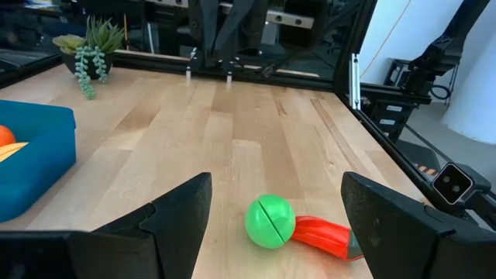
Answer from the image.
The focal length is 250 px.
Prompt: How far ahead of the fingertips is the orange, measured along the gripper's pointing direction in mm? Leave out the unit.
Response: 172

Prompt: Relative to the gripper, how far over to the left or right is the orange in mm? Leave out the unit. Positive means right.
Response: -289

